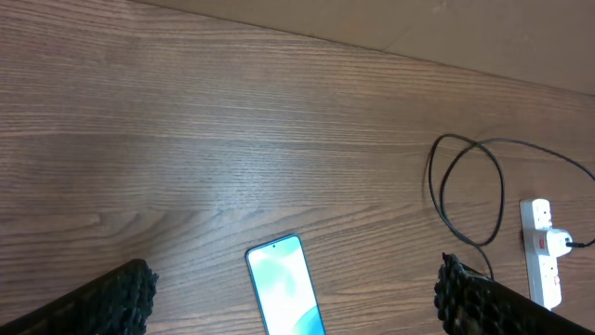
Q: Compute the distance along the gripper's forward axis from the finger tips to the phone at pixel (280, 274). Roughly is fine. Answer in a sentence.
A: Ignoring sideways offset, the phone at pixel (280, 274) is ahead of the fingertips along the tool axis by 0.22 metres.
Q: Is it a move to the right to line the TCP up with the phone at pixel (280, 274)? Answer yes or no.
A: no
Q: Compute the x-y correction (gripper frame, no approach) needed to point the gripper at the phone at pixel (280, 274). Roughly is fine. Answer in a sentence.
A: The alignment correction needed for the phone at pixel (280, 274) in the gripper frame is 0.02 metres to the left and 0.22 metres down.
